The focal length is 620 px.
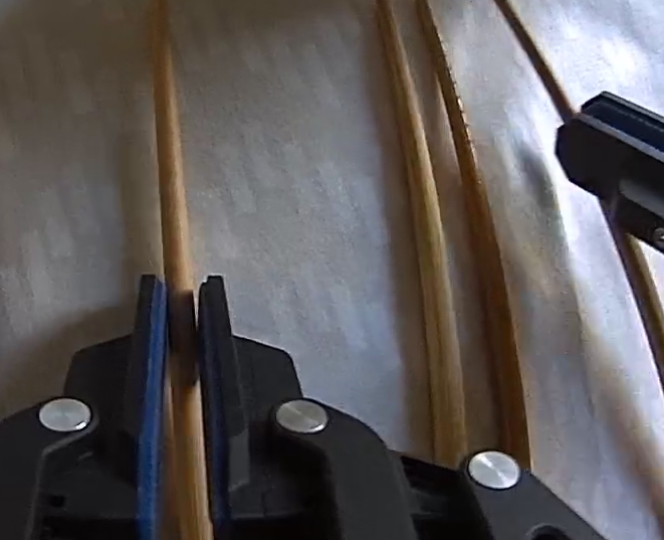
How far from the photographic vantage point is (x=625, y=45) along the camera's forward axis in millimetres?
175

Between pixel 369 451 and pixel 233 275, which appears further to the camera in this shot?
pixel 233 275

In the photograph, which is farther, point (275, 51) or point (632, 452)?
point (632, 452)

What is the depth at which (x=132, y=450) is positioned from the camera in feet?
0.257

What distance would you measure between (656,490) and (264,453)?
0.485 feet

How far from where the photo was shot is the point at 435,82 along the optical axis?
0.502 feet

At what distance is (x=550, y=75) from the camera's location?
0.537ft

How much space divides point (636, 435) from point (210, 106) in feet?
0.499

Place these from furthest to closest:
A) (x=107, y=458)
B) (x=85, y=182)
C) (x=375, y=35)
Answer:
(x=375, y=35), (x=85, y=182), (x=107, y=458)

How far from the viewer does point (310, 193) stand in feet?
0.463

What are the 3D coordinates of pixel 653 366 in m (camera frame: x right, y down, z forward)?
(0.098, 0.033, 0.168)

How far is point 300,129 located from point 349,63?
0.022 meters

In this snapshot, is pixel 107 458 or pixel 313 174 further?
pixel 313 174

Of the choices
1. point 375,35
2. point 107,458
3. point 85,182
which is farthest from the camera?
point 375,35

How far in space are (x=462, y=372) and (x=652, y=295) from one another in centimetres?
6.4

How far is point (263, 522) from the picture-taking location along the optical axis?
0.075 metres

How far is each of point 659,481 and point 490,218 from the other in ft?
0.345

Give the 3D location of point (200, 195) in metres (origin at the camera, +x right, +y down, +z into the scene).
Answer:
(-0.029, -0.016, 0.134)

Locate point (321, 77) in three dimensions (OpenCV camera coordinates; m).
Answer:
(-0.002, -0.046, 0.144)

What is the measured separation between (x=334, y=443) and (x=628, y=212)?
0.284 ft

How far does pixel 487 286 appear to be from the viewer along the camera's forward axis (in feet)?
0.499

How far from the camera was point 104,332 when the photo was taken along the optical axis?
12.6 cm

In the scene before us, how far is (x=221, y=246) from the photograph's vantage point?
13.4cm
